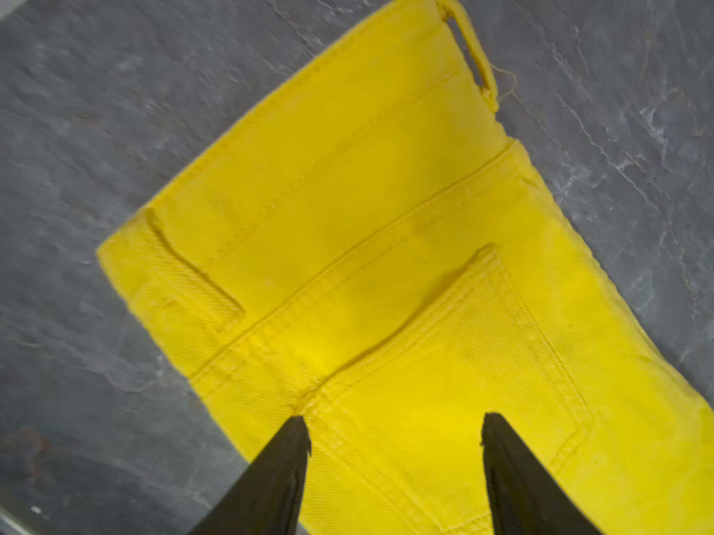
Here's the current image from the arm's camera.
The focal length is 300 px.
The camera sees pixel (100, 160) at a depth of 14.7 cm.
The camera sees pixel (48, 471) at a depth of 16.6 cm.
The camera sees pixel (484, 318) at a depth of 15.4 cm.
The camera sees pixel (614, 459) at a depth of 17.8 cm.
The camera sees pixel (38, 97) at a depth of 14.2 cm.
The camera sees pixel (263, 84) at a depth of 14.6 cm.
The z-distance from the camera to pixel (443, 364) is 15.7 cm.
